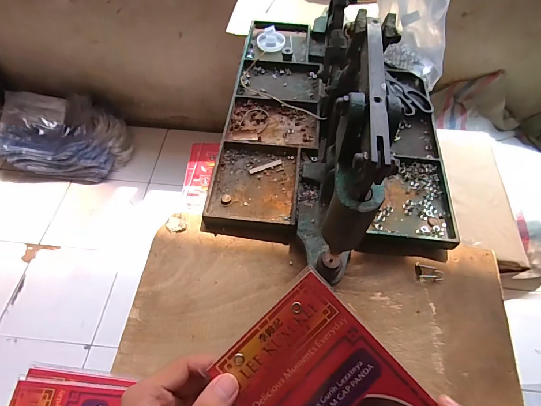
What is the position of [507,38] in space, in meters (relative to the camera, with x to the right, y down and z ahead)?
(0.853, -0.591, 1.187)

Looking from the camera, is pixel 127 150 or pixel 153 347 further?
pixel 127 150

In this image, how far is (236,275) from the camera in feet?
1.463

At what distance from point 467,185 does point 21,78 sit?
179.9 centimetres

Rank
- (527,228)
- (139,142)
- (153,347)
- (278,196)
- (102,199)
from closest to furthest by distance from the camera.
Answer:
(153,347)
(278,196)
(527,228)
(102,199)
(139,142)

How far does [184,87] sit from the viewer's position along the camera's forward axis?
1.417 metres

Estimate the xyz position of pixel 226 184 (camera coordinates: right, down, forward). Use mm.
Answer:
(-68, -29, 510)

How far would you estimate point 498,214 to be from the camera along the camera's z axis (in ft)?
2.347

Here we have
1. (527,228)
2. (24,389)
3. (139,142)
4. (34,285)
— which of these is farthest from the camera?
(139,142)

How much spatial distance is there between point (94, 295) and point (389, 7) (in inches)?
47.46

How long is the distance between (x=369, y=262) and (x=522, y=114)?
141.8 cm

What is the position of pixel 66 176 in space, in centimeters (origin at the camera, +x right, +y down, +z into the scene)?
(-90.7, -11.7, 146.6)

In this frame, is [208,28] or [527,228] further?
[208,28]

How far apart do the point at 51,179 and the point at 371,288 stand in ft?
5.036

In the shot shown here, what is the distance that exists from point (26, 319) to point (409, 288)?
1266mm

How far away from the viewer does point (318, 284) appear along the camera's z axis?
24.6cm

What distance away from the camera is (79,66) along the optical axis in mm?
1435

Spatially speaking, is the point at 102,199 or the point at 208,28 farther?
the point at 102,199

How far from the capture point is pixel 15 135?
1.480 m

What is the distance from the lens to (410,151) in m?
0.549

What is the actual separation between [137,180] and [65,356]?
72.2 cm

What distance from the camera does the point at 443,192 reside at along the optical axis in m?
0.501

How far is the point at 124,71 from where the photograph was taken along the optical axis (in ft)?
4.649
